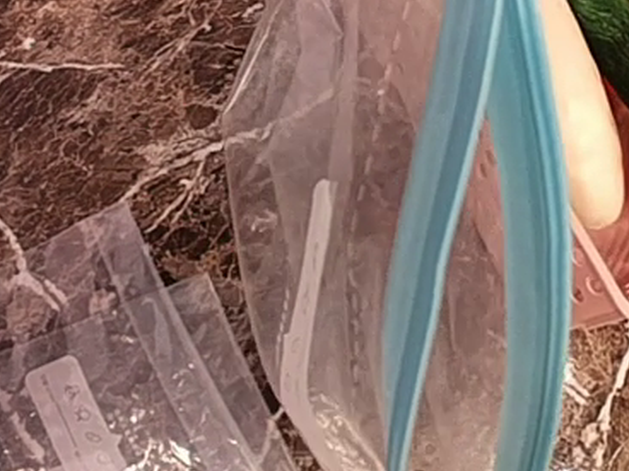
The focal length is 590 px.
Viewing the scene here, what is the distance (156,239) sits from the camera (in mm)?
279

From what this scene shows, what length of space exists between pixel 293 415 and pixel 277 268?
0.224ft

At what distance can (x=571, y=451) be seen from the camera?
27.5 centimetres

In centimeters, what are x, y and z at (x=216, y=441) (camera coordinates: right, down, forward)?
(-4.5, 9.2, 25.1)

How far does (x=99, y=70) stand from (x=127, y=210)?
0.284 ft

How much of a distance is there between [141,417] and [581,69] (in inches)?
9.78

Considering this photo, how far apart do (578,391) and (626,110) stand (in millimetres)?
192

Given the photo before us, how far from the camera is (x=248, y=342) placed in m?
0.27

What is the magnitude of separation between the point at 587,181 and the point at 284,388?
16.3cm

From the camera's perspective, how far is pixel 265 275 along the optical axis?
0.28 metres

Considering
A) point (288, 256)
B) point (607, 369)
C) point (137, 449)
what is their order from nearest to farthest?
point (137, 449) → point (288, 256) → point (607, 369)

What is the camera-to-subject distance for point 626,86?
0.28m

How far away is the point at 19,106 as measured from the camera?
0.948ft

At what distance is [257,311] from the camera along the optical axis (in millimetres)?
274

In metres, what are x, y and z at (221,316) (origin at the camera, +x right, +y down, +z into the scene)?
(-0.044, 0.038, 0.271)

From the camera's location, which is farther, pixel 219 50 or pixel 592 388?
pixel 219 50

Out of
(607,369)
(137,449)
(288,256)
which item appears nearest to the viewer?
(137,449)

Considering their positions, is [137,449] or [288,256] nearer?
[137,449]

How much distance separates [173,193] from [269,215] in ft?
0.17

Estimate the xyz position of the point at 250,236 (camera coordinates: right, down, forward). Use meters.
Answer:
(-0.031, 0.001, 0.285)

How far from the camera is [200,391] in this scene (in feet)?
0.84

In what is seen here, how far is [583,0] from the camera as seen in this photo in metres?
0.27

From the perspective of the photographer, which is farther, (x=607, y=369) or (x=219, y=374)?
(x=607, y=369)
